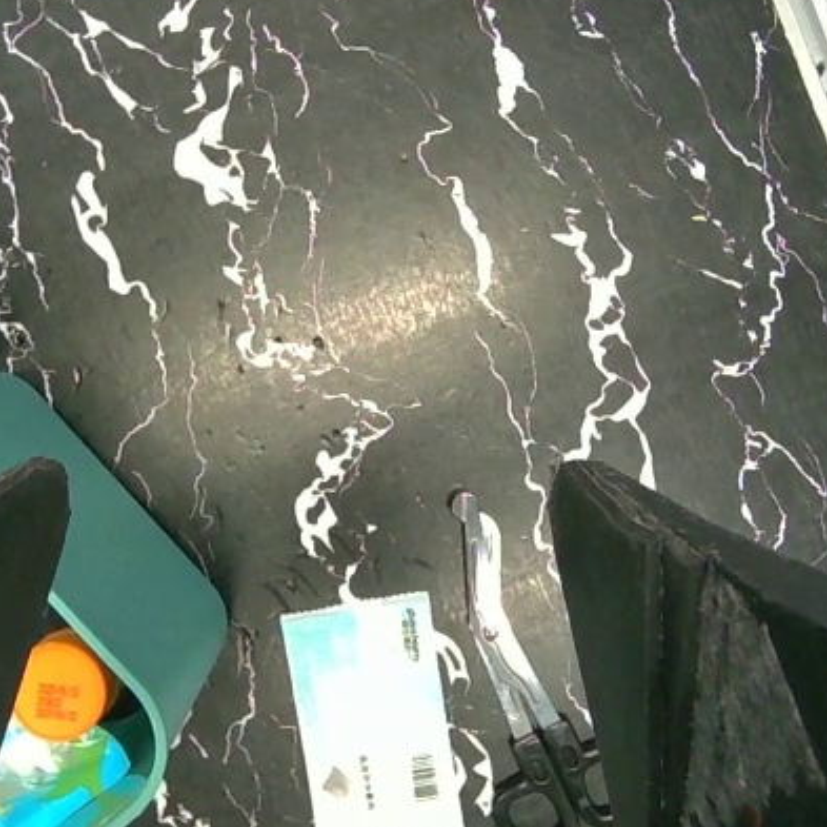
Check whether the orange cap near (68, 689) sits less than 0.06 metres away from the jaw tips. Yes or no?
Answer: no
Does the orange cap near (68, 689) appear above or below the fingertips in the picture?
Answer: below
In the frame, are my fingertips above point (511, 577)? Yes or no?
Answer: yes
